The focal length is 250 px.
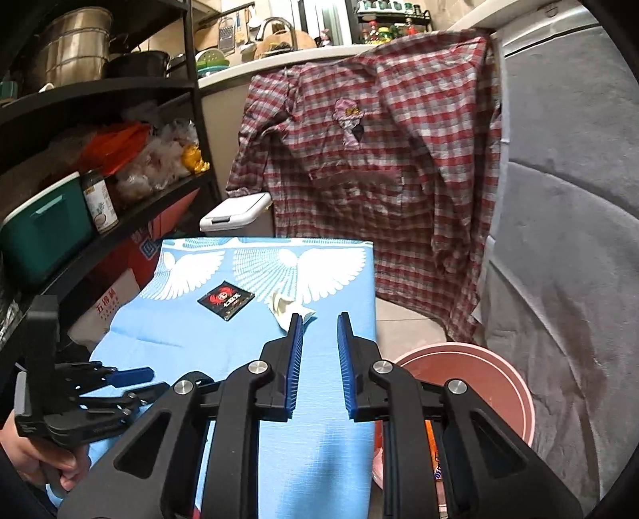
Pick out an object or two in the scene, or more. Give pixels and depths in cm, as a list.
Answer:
- sachet (226, 299): 40.9 cm
- plaid shirt (379, 179): 61.0 cm
- pink bucket (479, 371): 30.0 cm
- white lidded bin (235, 211): 72.0 cm

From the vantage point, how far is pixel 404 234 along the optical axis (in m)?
0.665

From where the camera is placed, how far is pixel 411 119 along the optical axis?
0.423m

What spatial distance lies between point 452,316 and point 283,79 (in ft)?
2.897

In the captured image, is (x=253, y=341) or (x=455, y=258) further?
(x=455, y=258)

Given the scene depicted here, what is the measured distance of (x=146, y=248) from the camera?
59.6 centimetres

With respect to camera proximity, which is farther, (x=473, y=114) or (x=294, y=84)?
(x=294, y=84)

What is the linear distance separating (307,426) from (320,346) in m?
0.111

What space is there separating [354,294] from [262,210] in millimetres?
493

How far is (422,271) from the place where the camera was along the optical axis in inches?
26.58

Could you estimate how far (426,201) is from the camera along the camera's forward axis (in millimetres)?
550

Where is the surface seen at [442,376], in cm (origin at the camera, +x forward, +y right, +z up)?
(34.0, 20.5, -19.1)

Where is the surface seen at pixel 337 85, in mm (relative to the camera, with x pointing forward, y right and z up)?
(557, 49, 494)

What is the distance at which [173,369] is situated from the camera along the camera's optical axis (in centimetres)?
27.8

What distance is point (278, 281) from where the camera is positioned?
44.2cm

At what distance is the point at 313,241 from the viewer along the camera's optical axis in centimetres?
52.1

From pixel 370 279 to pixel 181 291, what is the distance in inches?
14.35

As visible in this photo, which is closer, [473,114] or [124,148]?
[473,114]
